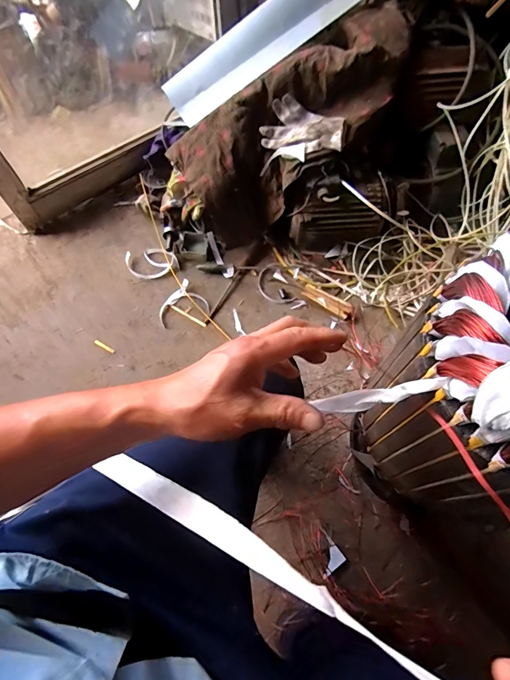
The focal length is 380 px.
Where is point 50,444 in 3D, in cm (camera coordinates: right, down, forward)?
(-14.8, 7.5, 27.7)

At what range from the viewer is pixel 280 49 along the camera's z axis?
900mm

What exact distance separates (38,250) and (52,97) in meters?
0.390

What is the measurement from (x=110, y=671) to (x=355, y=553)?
0.557 meters

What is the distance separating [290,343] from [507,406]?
152 millimetres

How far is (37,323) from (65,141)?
0.706 metres

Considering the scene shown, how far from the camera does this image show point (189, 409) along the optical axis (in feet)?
0.876

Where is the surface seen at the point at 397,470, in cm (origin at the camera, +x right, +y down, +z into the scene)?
(16.1, 14.8, 43.4)

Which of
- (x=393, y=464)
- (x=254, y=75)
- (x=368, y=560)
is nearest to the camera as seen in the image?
(x=393, y=464)

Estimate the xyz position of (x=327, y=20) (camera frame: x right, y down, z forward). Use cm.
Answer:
(17.4, -76.6, 91.5)

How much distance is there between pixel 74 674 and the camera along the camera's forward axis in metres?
0.273

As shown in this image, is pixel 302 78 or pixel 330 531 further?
pixel 302 78

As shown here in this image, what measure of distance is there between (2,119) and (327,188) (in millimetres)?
1145

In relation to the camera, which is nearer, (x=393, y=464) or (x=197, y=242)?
(x=393, y=464)

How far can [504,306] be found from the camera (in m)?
0.285

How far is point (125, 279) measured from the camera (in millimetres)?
1029

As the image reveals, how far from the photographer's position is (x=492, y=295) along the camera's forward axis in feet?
0.938

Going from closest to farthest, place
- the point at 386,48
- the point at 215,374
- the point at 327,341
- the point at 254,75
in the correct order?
the point at 215,374, the point at 327,341, the point at 386,48, the point at 254,75

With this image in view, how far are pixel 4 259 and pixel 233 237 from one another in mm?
643

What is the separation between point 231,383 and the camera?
10.49 inches

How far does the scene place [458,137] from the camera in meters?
0.923

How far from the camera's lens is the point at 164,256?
3.447 feet
